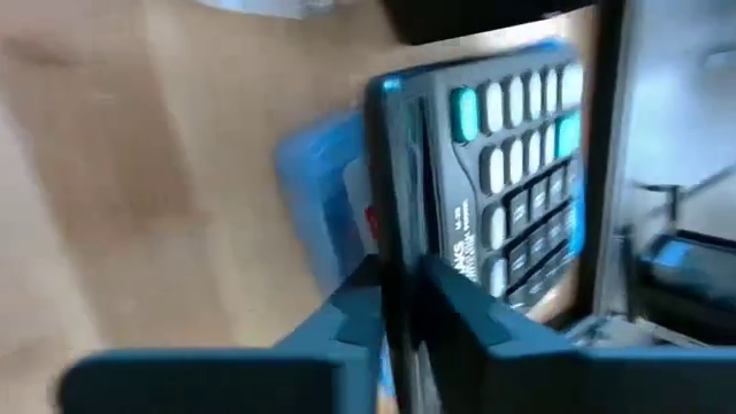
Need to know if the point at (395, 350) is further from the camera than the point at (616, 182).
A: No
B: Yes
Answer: A
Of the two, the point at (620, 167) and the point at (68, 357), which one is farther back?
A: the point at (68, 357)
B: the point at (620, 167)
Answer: B
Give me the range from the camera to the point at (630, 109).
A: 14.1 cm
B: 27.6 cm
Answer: B
